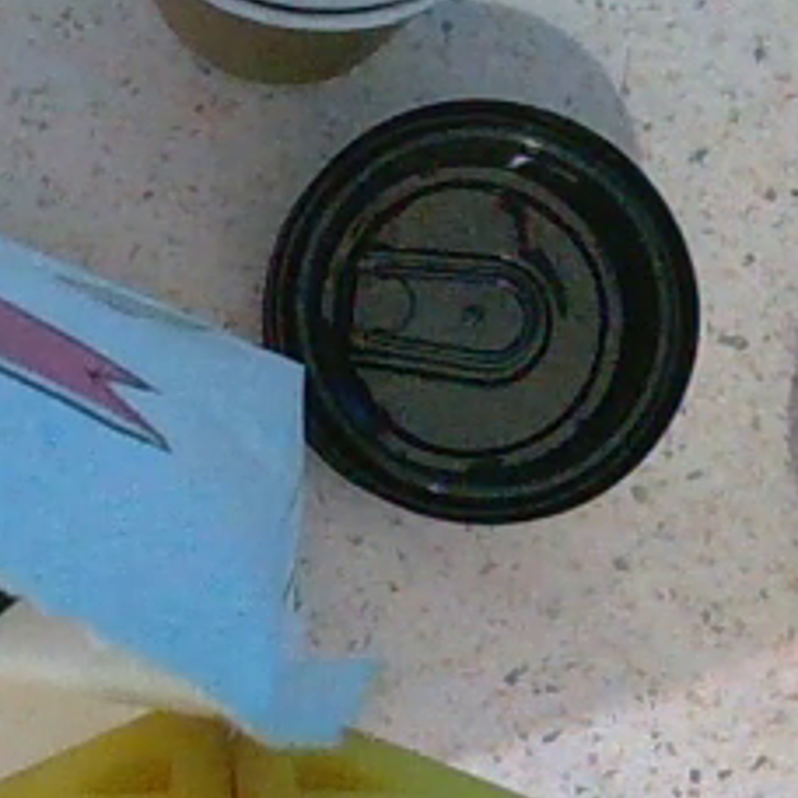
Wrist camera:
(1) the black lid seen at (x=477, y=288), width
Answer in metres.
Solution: 0.09 metres
